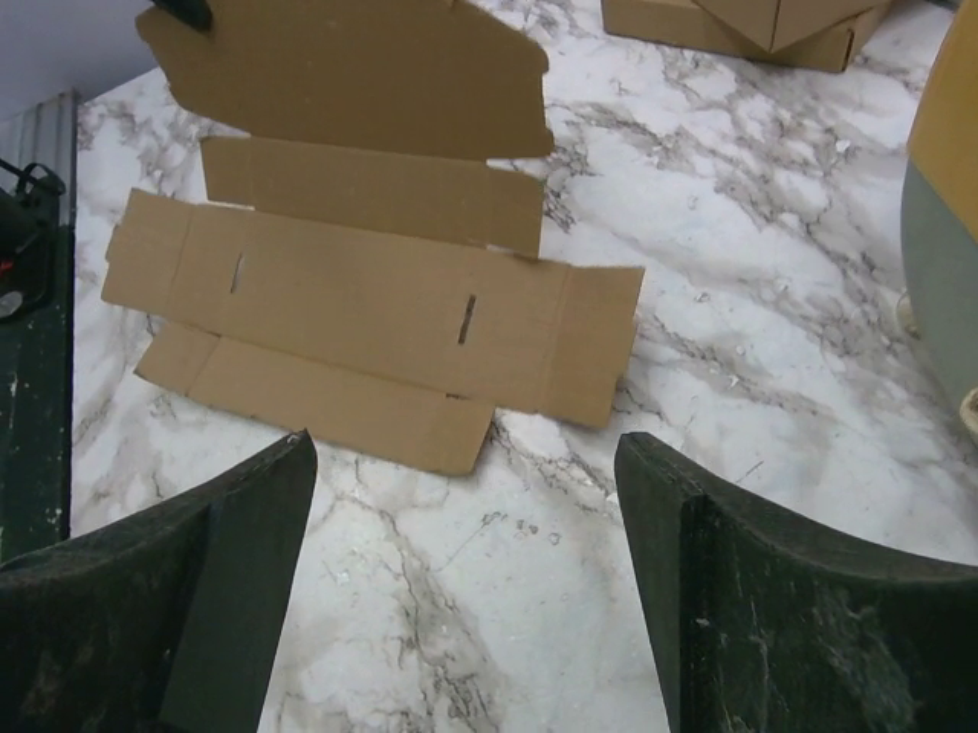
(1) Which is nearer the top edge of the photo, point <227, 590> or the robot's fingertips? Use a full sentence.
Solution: The robot's fingertips are closer to the top edge than point <227, 590>.
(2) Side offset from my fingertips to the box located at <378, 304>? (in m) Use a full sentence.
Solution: Relative to the jaws, the side-to-side position of the box located at <378, 304> is 0.061 m left.
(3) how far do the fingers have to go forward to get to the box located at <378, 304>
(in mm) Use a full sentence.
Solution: Projected onto the approach axis, the distance from the fingertips to the box located at <378, 304> comes to 191 mm.
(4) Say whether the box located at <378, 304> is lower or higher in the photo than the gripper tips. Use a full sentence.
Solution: The box located at <378, 304> is higher in the photo.
